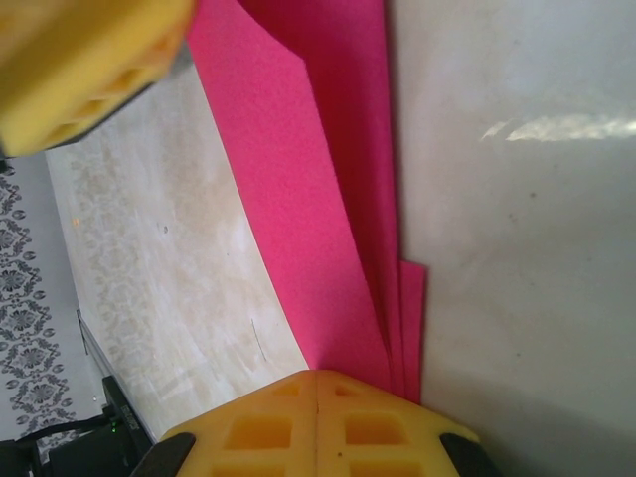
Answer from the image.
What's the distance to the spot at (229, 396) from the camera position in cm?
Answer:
Approximately 14.8 cm
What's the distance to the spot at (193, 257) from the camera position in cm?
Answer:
Approximately 14.7 cm
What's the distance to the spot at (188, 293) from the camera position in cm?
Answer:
Approximately 16.0 cm
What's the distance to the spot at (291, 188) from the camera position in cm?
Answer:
Approximately 7.9 cm
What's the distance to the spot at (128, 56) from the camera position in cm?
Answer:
Approximately 7.5 cm
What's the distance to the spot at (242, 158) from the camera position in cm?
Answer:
Approximately 9.0 cm
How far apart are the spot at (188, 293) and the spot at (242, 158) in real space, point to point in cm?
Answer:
Approximately 8.9 cm
